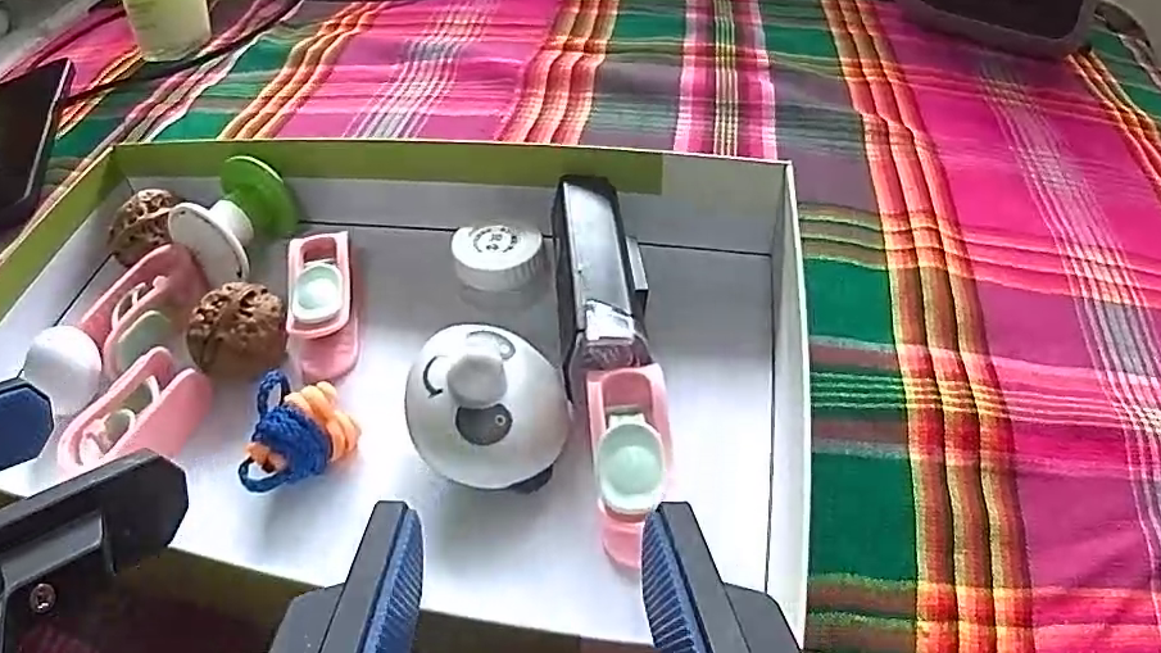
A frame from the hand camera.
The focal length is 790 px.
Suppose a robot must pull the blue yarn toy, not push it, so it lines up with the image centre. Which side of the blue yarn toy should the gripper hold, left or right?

right

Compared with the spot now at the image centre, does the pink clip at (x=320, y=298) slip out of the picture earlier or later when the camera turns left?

later

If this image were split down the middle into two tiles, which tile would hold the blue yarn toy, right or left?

left

